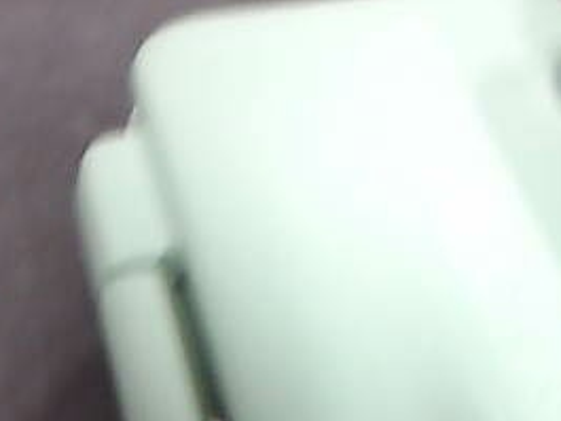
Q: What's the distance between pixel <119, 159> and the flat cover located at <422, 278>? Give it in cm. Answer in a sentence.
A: A straight line from pixel <119, 159> to the flat cover located at <422, 278> would be 10.1 cm long.
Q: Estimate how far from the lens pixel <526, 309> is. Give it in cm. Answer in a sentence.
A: From the viewpoint of this photo, pixel <526, 309> is 26.8 cm away.
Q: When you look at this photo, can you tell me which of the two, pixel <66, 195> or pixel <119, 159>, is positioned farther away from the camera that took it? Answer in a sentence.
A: Measured from the camera, the farther of pixel <66, 195> and pixel <119, 159> is pixel <66, 195>.
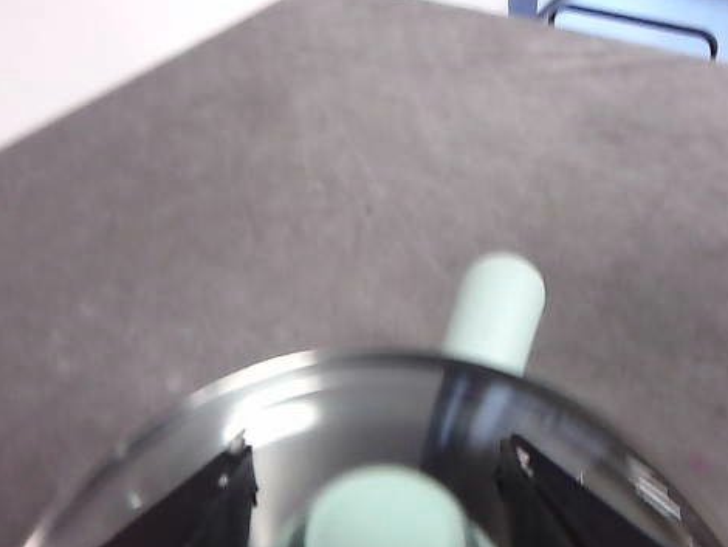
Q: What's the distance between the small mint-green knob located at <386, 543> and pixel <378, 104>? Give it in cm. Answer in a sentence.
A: A straight line from the small mint-green knob located at <386, 543> to pixel <378, 104> would be 52.3 cm long.
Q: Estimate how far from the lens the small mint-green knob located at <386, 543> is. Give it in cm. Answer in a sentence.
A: From the viewpoint of this photo, the small mint-green knob located at <386, 543> is 11.2 cm away.
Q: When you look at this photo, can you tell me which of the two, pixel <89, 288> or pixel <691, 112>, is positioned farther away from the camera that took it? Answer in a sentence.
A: Measured from the camera, the farther of pixel <89, 288> and pixel <691, 112> is pixel <691, 112>.
